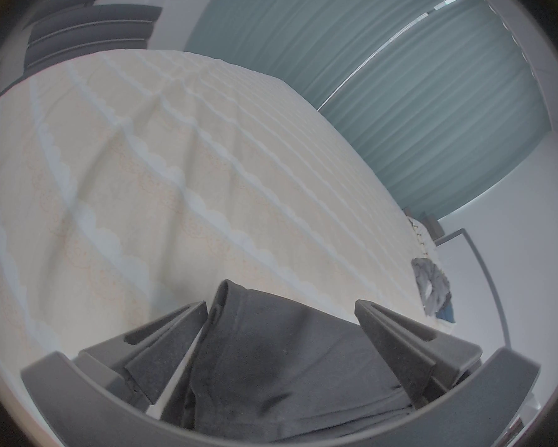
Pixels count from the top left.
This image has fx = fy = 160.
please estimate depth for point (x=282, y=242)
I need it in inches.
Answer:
About 6.8 in.
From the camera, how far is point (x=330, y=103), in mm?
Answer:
Estimated at 1119 mm.
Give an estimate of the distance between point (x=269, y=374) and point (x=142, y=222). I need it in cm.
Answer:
About 14.1 cm apart.
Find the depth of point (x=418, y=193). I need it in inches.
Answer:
50.1 in.
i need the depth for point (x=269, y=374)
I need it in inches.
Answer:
Looks like 3.5 in.
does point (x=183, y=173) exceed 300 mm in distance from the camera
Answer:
no
